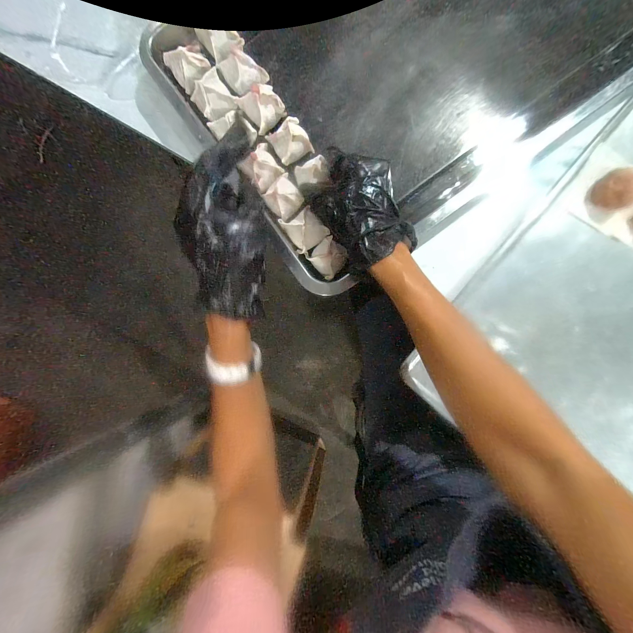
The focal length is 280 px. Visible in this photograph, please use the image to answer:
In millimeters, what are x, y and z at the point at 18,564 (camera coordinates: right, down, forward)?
(-461, 384, 440)

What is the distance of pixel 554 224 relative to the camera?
1.071ft

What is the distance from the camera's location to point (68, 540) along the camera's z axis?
0.514m

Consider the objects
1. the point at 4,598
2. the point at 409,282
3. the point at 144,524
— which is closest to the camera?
the point at 409,282

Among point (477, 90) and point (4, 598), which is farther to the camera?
point (4, 598)

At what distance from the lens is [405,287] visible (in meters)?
0.248

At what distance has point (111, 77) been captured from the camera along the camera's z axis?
1.220ft

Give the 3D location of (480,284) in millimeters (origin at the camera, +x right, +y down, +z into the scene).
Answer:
(197, -38, 338)

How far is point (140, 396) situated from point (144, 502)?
0.238 m

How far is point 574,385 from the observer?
1.099ft

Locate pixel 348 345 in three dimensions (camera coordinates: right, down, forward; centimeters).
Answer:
(11.4, 10.3, 99.9)

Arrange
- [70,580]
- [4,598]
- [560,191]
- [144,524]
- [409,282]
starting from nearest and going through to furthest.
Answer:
1. [409,282]
2. [560,191]
3. [4,598]
4. [70,580]
5. [144,524]

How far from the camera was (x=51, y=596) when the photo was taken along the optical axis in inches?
18.90

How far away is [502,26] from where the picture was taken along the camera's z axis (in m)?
0.346

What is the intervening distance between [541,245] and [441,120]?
7.50 inches

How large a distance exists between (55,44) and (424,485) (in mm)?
757

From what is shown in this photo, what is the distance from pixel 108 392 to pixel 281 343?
49.6 cm

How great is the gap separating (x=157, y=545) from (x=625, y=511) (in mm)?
841

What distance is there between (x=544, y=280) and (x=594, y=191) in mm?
114

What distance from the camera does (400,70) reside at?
35.0 cm

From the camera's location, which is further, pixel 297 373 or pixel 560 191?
pixel 297 373

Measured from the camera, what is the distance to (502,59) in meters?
0.347

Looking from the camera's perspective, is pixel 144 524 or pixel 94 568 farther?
pixel 144 524
